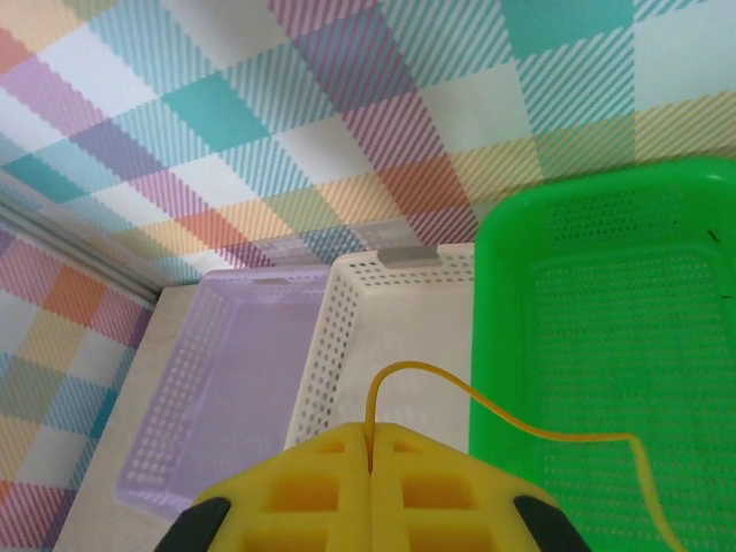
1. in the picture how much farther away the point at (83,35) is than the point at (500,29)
2.7 inches.
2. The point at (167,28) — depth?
16.0 inches.
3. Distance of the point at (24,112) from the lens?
21.1 inches.
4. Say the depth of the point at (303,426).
20.4 inches.
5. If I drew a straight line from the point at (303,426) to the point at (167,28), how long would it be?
16.8 inches.
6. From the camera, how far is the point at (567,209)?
19.1 inches.
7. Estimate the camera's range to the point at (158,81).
18.2 inches.
